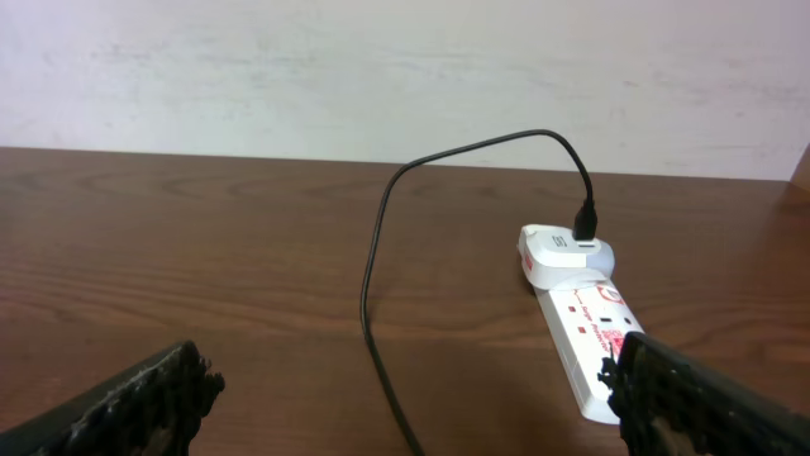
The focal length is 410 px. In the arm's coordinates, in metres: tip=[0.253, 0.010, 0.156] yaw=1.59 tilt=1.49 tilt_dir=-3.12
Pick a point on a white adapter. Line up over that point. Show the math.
White adapter: at (566, 264)
Where the gripper would land: below the image
Error right in the image ≈ 0.132 m
Error up in the image ≈ 0.208 m
Image right, in the arm's axes = (cos(yaw), sin(yaw)) = (cos(1.59), sin(1.59)) = (-0.019, 1.000)
Image up, in the arm's axes = (-sin(yaw), cos(yaw)) = (-1.000, -0.019)
Move = error right × image right + error up × image up = 0.132 × (-0.019, 1.000) + 0.208 × (-1.000, -0.019) = (-0.211, 0.128) m
Target = tip + move = (0.253, 0.010) + (-0.211, 0.128) = (0.042, 0.138) m
Distance to move = √((-0.211)² + 0.128²) = 0.247 m
Lined up already (within 0.02 m)? 0.247 ≥ 0.02, so no
